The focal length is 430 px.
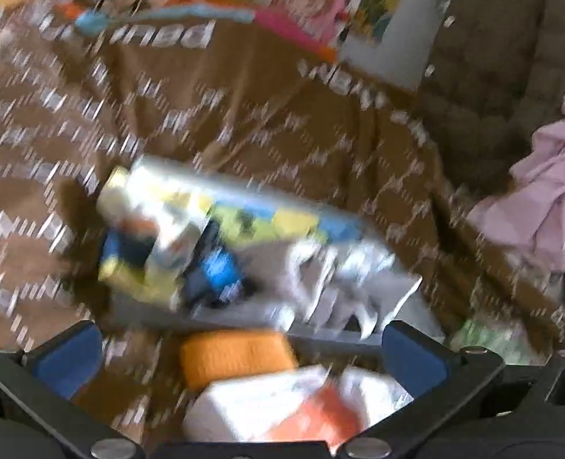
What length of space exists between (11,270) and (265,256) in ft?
0.739

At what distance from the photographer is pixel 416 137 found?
2.828ft

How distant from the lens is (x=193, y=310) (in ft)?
1.121

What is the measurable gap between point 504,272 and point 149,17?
0.781 meters

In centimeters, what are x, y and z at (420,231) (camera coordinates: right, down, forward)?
(22.2, 0.3, 67.6)

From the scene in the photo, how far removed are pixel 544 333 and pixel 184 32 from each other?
2.523 feet

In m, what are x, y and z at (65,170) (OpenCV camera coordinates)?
(-0.213, -0.057, 0.387)

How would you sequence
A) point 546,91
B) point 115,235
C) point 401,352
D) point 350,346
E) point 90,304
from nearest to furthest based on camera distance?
point 401,352 → point 90,304 → point 115,235 → point 350,346 → point 546,91

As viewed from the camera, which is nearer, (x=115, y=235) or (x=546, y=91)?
(x=115, y=235)

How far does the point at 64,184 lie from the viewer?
37.5 centimetres

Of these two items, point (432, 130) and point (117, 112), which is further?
point (432, 130)

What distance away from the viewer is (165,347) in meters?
0.335

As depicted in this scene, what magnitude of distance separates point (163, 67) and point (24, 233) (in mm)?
448

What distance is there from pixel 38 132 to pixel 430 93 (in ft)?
2.893

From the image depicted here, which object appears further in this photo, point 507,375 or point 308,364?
point 308,364

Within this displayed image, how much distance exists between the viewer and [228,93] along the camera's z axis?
67.0cm

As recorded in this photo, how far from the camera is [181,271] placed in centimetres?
36.8

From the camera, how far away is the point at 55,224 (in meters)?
0.340

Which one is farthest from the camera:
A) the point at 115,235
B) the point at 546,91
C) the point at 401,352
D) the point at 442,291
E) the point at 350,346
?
the point at 546,91

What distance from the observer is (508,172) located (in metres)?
0.806

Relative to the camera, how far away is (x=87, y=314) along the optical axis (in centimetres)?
32.2

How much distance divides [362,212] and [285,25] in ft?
1.423

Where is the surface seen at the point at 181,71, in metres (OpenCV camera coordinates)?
(-0.160, -0.257, 0.660)
